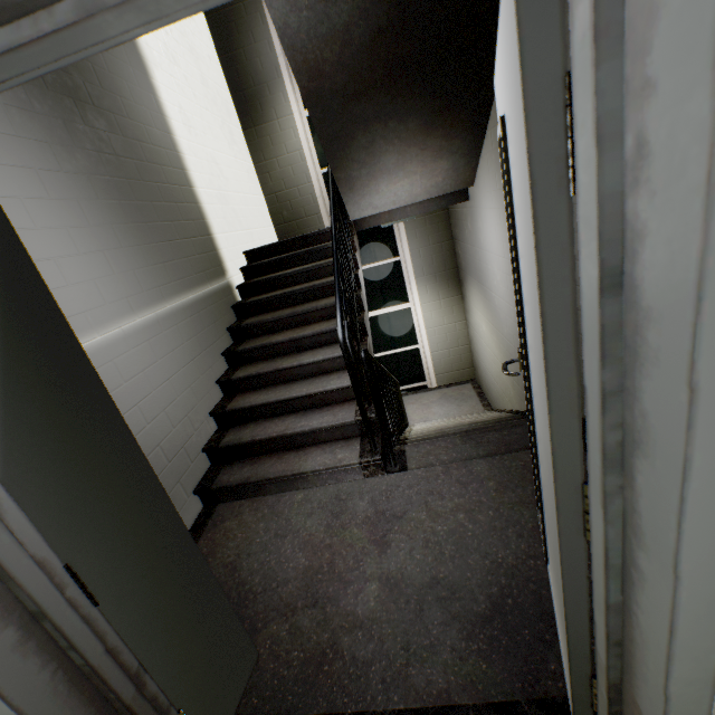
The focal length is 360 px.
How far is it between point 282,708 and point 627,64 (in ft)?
7.21

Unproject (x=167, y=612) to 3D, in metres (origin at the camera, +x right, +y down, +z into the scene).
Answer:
(-0.69, 0.92, 1.29)

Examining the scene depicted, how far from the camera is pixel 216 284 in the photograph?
386 centimetres

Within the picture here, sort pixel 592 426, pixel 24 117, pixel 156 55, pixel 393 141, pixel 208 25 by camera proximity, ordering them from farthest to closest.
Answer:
pixel 208 25
pixel 156 55
pixel 393 141
pixel 24 117
pixel 592 426

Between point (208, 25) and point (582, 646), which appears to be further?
point (208, 25)

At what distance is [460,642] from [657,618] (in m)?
1.20

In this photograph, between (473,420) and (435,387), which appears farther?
(435,387)

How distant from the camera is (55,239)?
6.89ft

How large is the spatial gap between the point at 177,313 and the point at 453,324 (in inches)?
198

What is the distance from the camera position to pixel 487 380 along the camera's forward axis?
236 inches

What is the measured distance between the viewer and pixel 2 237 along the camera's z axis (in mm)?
989

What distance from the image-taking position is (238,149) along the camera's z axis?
5.45 m

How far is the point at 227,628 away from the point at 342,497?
111 cm

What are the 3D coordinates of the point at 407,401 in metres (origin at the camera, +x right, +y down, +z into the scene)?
(0.98, 0.87, 7.05)

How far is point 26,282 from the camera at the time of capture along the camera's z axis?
3.36 feet

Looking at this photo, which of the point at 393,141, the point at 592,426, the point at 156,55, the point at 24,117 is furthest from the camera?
the point at 156,55

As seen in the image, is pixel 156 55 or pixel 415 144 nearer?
pixel 415 144

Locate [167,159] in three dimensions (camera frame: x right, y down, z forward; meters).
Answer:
(-1.84, -1.92, 3.46)

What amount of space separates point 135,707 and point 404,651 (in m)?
1.03

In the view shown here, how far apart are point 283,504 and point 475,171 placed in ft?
12.7

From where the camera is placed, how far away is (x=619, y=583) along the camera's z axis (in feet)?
2.44

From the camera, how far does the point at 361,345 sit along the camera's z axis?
3.28 metres

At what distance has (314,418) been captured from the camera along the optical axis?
9.79ft
